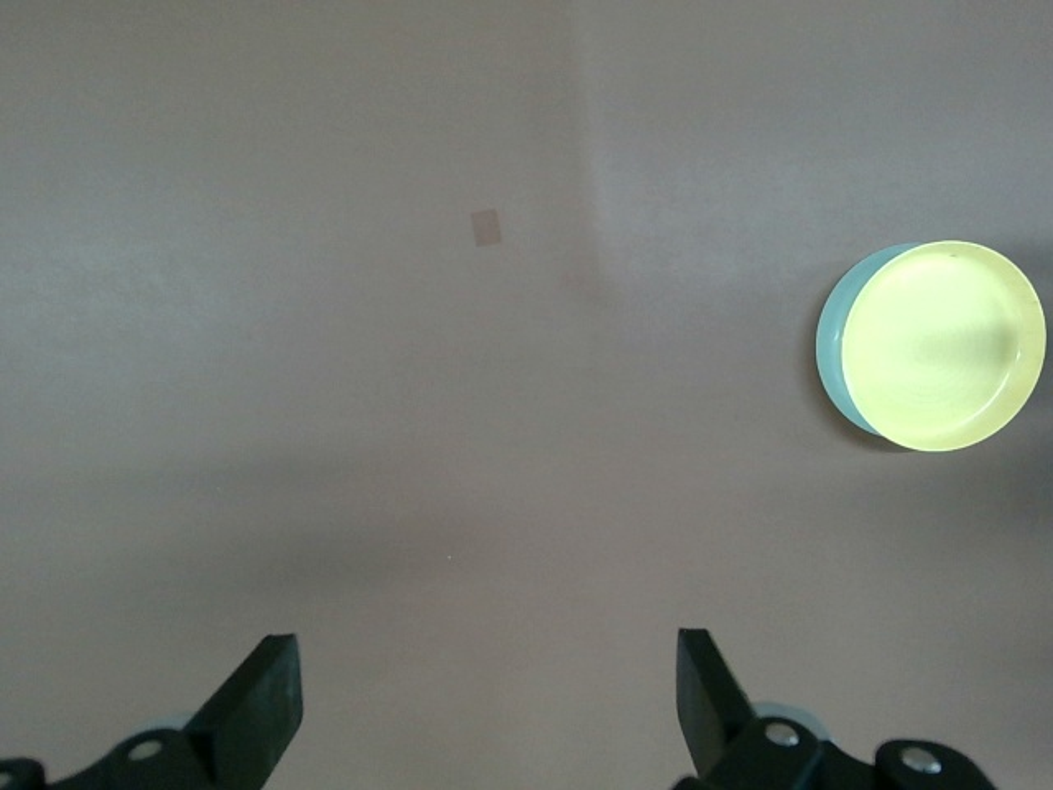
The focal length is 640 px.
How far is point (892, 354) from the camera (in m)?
0.577
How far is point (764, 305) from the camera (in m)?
0.582
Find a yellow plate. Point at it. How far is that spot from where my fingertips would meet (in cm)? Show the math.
Where the fingertips would meet: at (491, 643), depth ~ 16.4 cm
Yellow plate: at (945, 328), depth ~ 57.2 cm
Forward = object depth - fingertip depth = 57.2 - 16.4 = 40.8 cm
Right of the fingertips ~ 38.5 cm
Down from the fingertips ~ -12.9 cm
Total distance = sqrt(forward**2 + right**2 + down**2) = sqrt(40.8**2 + 38.5**2 + (-12.9)**2) = 57.6 cm
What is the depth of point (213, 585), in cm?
60.3
